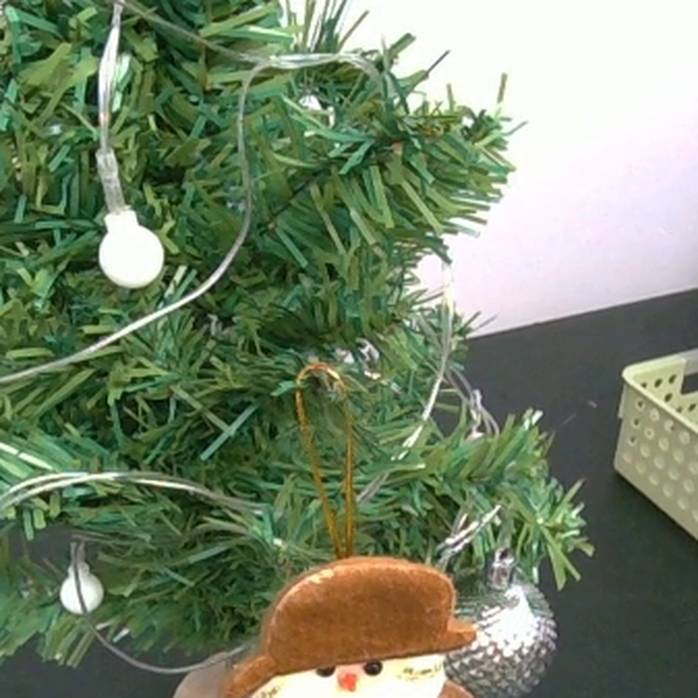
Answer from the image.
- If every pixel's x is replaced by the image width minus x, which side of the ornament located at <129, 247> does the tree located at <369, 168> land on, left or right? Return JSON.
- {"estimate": "left"}
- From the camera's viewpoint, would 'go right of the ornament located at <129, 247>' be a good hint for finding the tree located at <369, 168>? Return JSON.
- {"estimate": "yes"}
